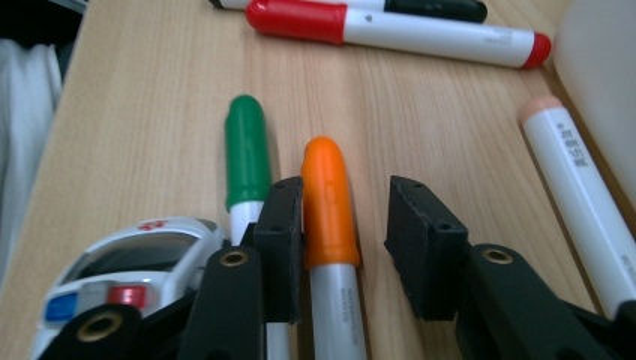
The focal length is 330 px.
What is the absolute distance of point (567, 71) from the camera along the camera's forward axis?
0.131 m

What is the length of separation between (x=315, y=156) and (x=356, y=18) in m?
0.080

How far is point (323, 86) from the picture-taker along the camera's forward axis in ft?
0.478

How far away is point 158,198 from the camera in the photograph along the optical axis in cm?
12.3

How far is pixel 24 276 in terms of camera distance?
0.110 m

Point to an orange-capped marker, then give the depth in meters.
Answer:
(330, 203), 0.091 meters

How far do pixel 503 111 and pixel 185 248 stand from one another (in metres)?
0.135

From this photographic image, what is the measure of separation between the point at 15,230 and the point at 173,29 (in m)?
0.132

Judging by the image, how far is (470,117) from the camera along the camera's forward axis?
0.138 m

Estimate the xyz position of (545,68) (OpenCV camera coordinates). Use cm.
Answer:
(10.5, -5.2, 14.9)

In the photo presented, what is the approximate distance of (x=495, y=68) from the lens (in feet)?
0.491

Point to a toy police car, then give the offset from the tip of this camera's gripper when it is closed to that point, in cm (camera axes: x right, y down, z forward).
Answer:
[141,260], offset (-5.3, 1.3, -3.2)

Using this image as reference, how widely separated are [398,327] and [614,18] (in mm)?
126

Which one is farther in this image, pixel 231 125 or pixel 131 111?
pixel 131 111

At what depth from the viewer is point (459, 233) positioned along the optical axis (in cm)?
6.7

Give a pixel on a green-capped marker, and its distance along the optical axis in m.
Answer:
(248, 150), 0.113 m

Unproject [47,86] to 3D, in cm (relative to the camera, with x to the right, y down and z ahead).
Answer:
(-17.5, -6.1, 21.0)

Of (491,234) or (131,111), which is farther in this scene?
(131,111)

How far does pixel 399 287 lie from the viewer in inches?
4.28
